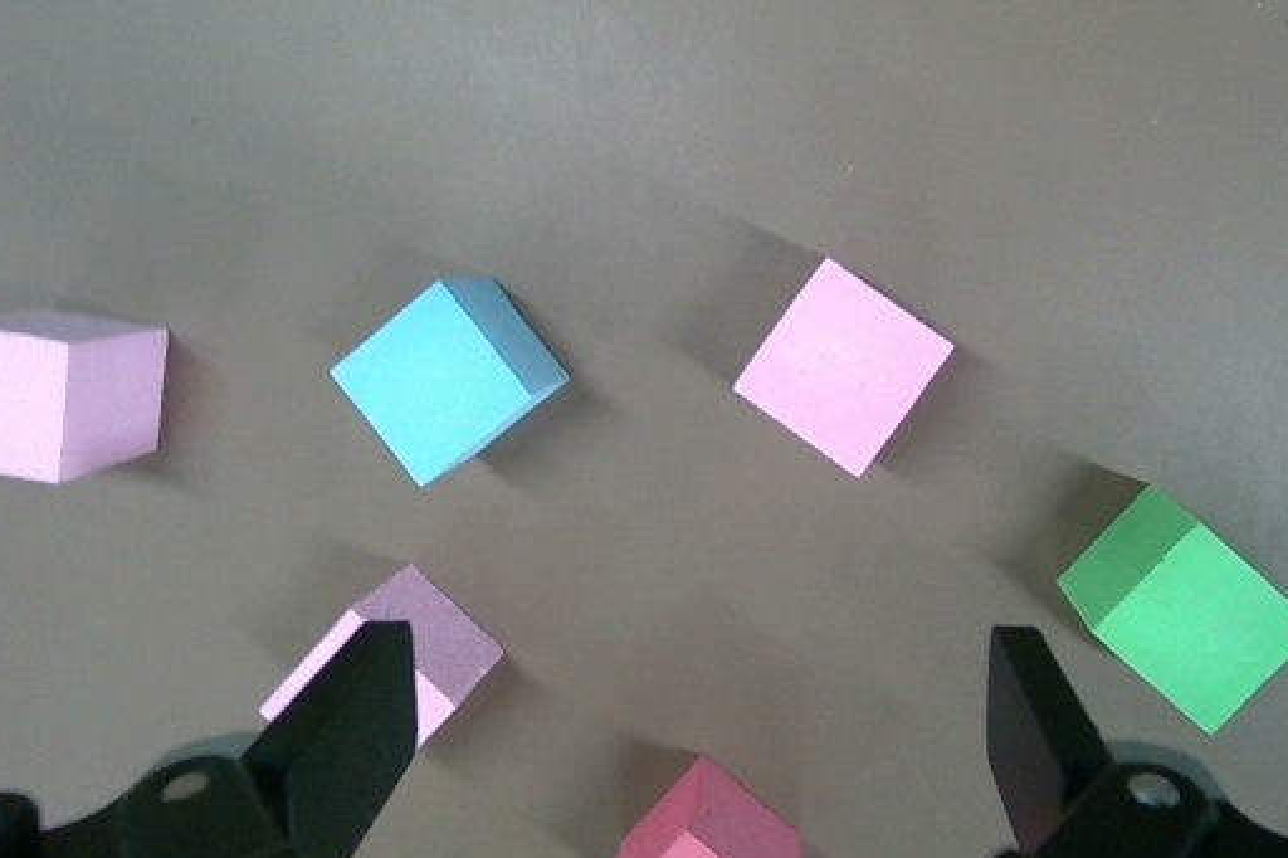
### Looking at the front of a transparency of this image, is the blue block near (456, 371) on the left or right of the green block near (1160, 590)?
left

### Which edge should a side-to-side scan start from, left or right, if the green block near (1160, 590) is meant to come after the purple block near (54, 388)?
left

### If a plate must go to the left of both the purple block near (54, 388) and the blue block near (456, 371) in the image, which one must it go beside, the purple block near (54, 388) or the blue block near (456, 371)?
the purple block

